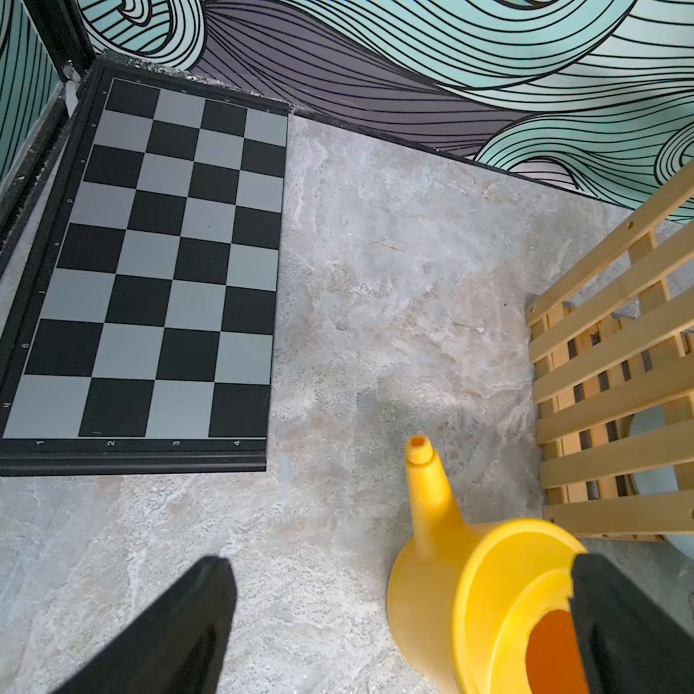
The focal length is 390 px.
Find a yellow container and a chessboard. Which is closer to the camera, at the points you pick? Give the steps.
Yellow container: pixel (479, 582), depth ~ 20.1 cm
Chessboard: pixel (128, 384), depth ~ 24.9 cm
Compare the depths: 20.1 < 24.9
Closer to the camera: yellow container
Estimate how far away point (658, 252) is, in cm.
26.4
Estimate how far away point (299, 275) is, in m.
0.353
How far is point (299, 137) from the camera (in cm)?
41.1
